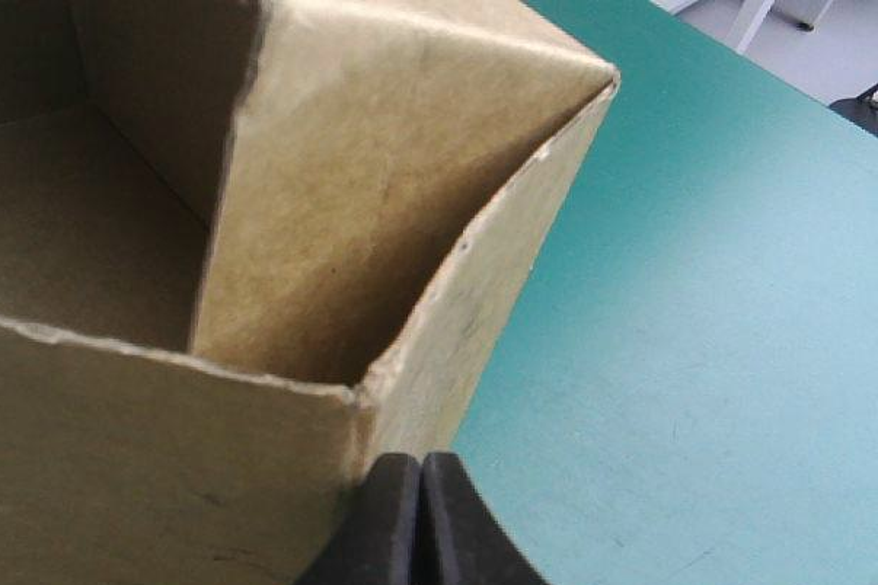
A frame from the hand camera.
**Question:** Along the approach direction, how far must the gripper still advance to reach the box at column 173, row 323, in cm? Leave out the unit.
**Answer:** 16.5

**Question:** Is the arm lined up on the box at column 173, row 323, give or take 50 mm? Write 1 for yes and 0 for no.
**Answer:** 0

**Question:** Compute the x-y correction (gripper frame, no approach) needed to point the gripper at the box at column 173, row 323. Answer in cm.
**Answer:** 9.6 to the left, 3.2 down

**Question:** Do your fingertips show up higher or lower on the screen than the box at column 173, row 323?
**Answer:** lower

